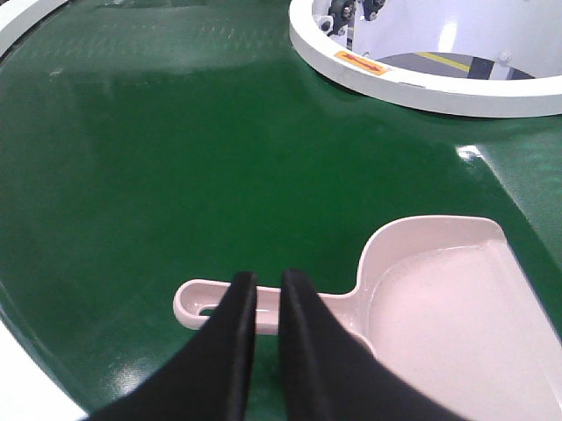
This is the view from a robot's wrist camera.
| the surface at (535, 316) → the surface at (77, 142) length | 0.53 metres |
| less depth (the surface at (535, 316) vs the surface at (17, 41)) | the surface at (535, 316) |
| 3D dist the surface at (543, 173) to the surface at (413, 282) | 0.23 metres |
